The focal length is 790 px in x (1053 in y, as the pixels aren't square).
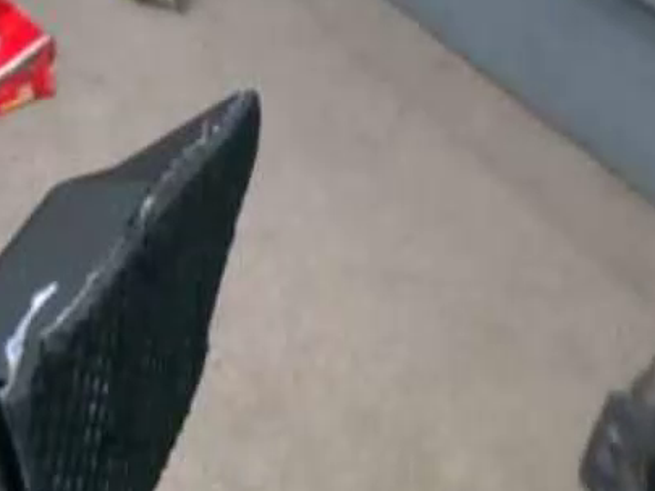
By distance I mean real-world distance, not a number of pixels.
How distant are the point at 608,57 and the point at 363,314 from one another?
1.063 ft

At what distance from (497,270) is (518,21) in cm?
26.4

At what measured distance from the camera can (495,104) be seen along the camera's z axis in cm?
93.7

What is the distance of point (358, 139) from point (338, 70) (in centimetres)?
13.7

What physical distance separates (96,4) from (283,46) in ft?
0.970

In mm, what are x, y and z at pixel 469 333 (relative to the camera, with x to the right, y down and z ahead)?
(125, 58, 691)

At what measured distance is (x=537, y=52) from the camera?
2.859ft

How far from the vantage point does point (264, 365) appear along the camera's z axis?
0.685 meters

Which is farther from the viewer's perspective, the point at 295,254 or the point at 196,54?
the point at 196,54

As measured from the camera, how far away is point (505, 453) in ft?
1.994

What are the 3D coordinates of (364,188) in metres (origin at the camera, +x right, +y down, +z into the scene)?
(0.041, -0.046, 0.840)

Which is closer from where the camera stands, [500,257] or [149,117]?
[500,257]

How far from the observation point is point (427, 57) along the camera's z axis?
1020 millimetres

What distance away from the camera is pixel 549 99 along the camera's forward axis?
87.9cm

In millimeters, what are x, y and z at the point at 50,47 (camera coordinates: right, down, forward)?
(-340, -191, 1070)

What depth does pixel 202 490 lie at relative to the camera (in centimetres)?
60.7

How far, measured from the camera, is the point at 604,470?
0.284 m

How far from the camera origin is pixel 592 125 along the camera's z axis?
0.829 metres

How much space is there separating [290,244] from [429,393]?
201mm

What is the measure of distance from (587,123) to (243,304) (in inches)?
15.43
